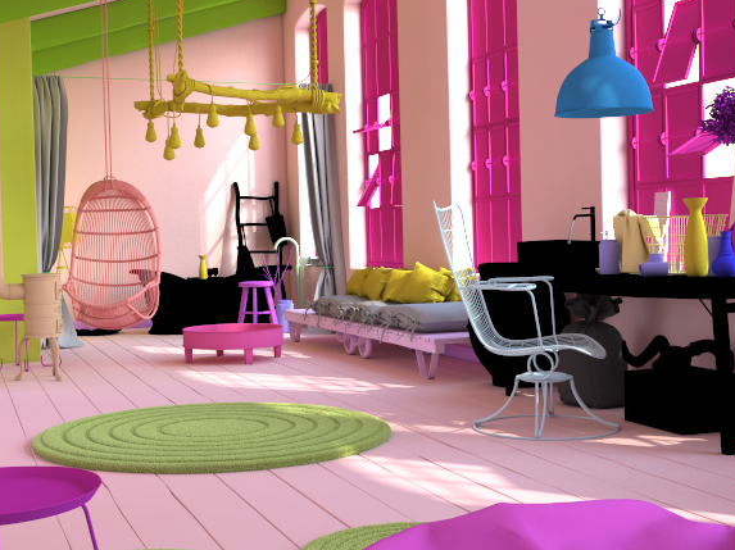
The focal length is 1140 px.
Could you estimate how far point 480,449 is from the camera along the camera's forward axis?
562cm

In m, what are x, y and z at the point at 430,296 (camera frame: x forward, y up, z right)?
(9.30, -0.18, 0.50)

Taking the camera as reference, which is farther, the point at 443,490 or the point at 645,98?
the point at 645,98

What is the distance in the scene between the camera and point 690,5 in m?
7.09

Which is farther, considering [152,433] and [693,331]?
[693,331]

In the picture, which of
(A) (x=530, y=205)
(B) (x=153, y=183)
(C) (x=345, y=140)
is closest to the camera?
(A) (x=530, y=205)

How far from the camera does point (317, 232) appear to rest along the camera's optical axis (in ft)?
41.0

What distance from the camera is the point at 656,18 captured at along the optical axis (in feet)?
23.9

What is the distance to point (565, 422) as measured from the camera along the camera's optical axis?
20.9ft

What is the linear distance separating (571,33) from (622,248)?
1989mm

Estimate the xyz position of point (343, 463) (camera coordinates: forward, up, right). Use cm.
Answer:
(532, -88, -12)

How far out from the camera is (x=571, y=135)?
788 centimetres

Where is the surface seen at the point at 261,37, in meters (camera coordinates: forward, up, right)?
(14.08, 2.95, -1.33)

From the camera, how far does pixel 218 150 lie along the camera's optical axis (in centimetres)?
1393

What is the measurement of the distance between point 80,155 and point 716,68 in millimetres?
8519

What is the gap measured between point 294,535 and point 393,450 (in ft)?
5.22

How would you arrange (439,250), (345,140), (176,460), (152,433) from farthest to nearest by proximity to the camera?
(345,140) > (439,250) > (152,433) > (176,460)

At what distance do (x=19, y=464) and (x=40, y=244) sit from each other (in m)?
6.21

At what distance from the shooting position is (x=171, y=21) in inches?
531

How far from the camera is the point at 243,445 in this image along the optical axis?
5.51 metres

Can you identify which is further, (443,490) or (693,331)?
(693,331)

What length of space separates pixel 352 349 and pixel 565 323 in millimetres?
2741

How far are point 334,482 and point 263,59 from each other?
992cm
